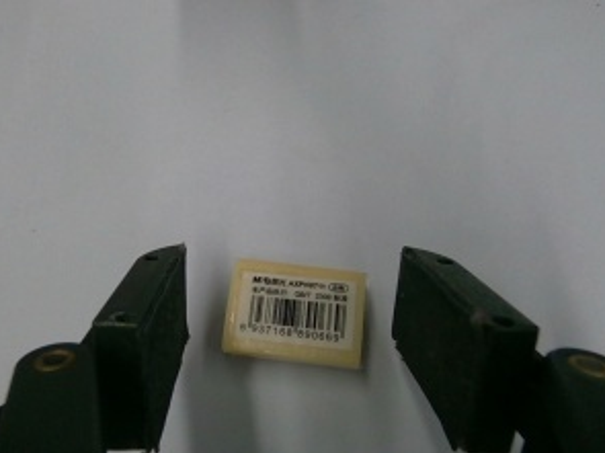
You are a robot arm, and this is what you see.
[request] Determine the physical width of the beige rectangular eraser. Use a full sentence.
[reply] The real-world width of the beige rectangular eraser is close to 22 millimeters.
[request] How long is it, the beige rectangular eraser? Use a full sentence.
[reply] Measured along its longest side, the beige rectangular eraser is about 31 millimeters.
